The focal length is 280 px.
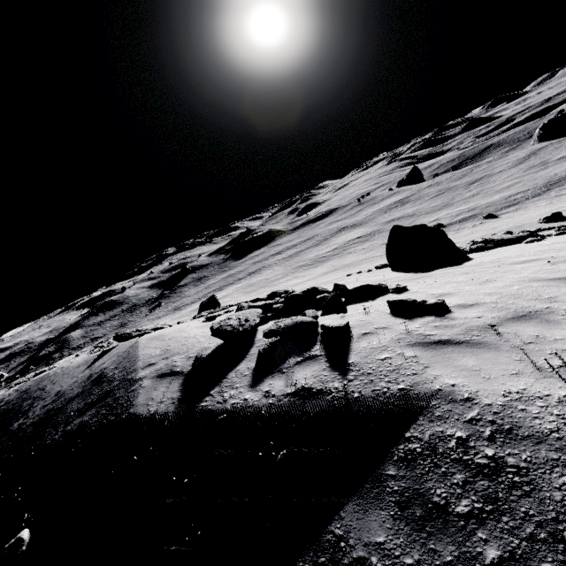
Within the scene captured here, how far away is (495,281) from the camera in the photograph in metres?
7.41

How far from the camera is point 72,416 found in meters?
7.67

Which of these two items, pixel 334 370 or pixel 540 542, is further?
pixel 334 370

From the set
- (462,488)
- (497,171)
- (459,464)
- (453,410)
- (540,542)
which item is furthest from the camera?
(497,171)

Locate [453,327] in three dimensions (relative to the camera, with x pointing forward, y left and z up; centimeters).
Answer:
(529, -318, -84)

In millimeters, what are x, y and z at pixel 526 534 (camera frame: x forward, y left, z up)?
(2287, -1969, -2033)

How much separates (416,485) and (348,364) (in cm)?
209

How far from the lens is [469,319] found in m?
5.47

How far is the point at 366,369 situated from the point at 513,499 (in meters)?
2.26

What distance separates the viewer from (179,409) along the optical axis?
523 centimetres

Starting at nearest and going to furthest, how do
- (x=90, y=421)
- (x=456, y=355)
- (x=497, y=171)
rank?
(x=456, y=355) → (x=90, y=421) → (x=497, y=171)

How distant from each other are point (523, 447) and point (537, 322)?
297 cm

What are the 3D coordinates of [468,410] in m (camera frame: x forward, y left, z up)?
(3.33, -2.18, -1.50)

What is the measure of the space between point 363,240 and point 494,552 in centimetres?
5378

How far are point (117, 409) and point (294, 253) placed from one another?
7362 centimetres

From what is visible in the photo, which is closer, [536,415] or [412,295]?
[536,415]

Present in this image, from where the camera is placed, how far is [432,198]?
64.8 metres

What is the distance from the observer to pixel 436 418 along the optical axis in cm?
342

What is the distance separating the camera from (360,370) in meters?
4.63

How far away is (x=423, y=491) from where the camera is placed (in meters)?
2.85

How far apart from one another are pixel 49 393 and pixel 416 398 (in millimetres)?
16715

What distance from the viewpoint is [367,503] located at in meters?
2.97

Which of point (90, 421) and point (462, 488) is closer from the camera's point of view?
point (462, 488)
